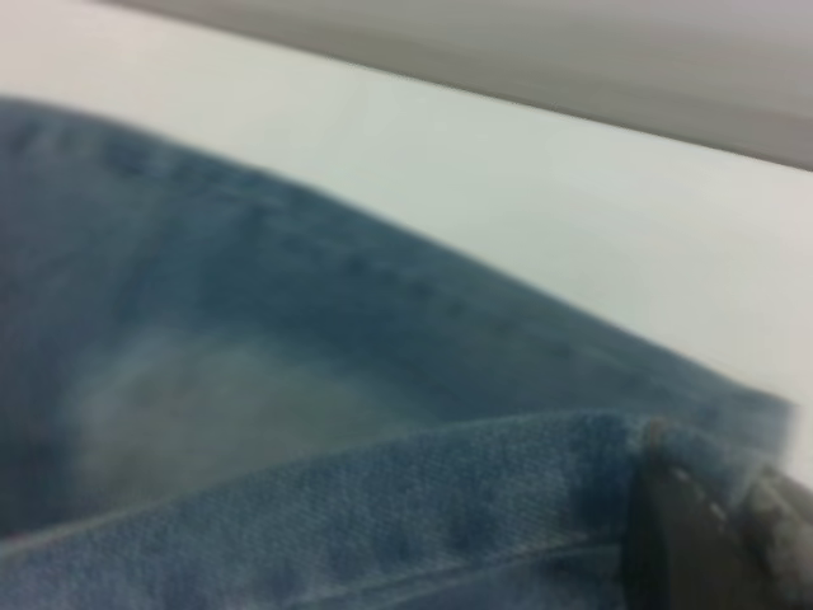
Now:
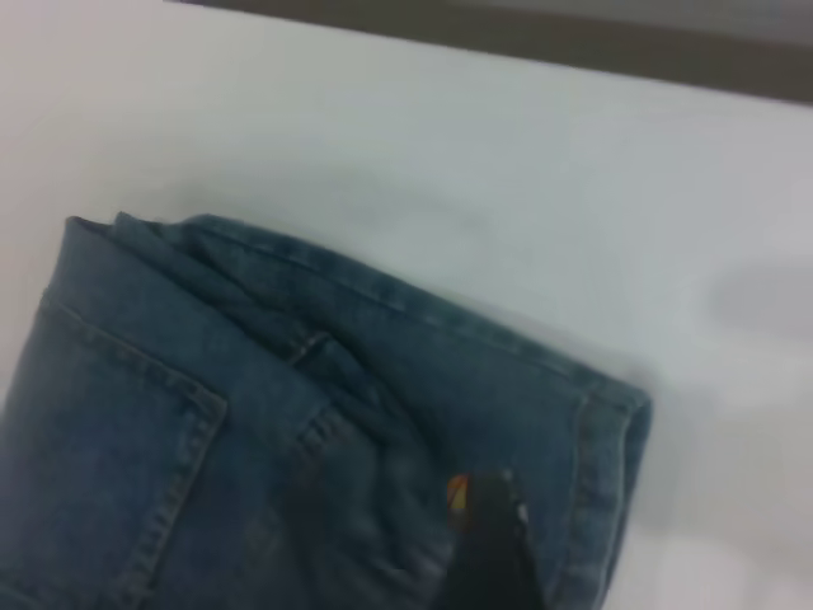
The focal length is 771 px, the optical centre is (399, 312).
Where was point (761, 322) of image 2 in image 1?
out of view
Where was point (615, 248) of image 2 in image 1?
[693, 314]
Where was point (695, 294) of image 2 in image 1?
[779, 365]
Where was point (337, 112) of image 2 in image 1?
[401, 160]
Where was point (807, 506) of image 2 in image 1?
out of view
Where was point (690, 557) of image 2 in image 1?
out of view
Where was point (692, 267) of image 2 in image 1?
[775, 339]
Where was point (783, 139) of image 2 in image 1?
out of view
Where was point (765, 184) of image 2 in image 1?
out of view
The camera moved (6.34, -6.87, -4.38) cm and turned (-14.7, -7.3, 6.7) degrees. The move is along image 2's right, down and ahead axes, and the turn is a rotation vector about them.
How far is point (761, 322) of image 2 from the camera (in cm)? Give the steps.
Same point in image 1: out of view, so can't triangulate
Depth: about 32.1 cm
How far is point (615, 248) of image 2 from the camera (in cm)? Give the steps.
Same point in image 1: (693, 314)
Lens distortion: small
With the camera's turn undone = (693, 314) rotated by (14.7, 7.3, -6.7) degrees = (813, 61)
Shift in x = 813 - 615 = 198 px
Pixels from centre = 813 - 399 = 414 px
Depth = (focal length * move right - pixels from centre * move ahead) / shift = (771 * 6.34 - 414 * (-4.38)) / 198 = (4888.14 - (-1813.32)) / 198 = 6701.46 / 198 = 33.8 cm
